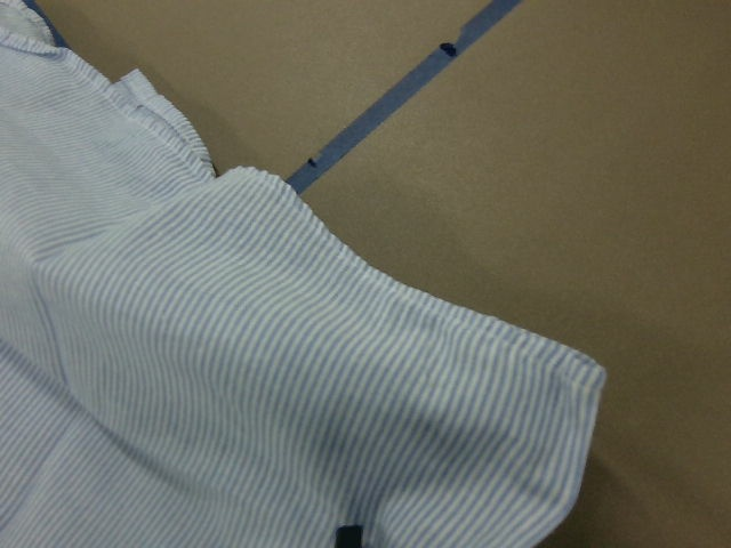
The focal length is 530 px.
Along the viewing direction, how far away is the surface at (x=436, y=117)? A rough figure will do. 0.21 m.
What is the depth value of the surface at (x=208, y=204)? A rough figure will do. 0.17 m.
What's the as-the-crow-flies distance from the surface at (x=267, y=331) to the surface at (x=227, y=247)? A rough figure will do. 0.03 m.
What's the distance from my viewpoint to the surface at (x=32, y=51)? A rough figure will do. 0.25 m.
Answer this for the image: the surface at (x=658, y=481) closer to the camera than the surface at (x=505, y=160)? Yes.
